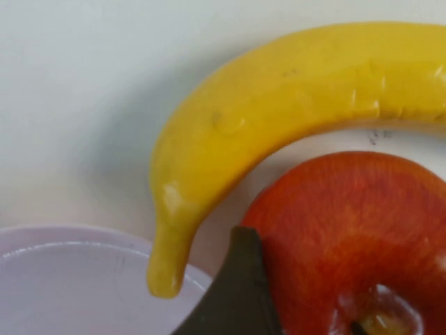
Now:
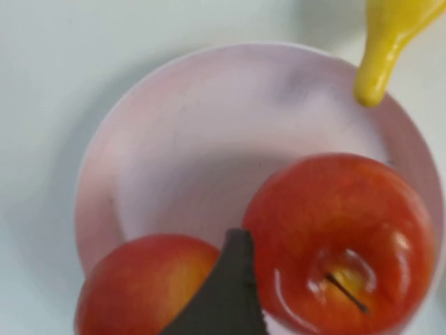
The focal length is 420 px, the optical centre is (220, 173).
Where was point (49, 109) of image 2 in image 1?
out of view
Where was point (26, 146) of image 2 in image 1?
out of view
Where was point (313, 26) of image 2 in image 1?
[118, 178]
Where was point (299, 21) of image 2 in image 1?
[101, 174]
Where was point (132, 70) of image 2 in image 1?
out of view
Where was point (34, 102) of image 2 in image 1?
out of view
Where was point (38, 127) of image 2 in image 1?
out of view
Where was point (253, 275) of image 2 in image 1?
on the gripper
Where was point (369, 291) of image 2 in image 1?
out of view
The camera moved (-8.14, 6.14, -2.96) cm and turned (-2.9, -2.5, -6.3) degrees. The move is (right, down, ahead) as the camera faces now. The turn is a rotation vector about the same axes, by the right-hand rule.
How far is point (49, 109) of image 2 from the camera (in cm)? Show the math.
In image 1: out of view, so can't triangulate
Estimated depth: about 24.5 cm
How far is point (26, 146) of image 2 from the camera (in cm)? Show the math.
In image 1: out of view, so can't triangulate
Estimated depth: about 25.2 cm
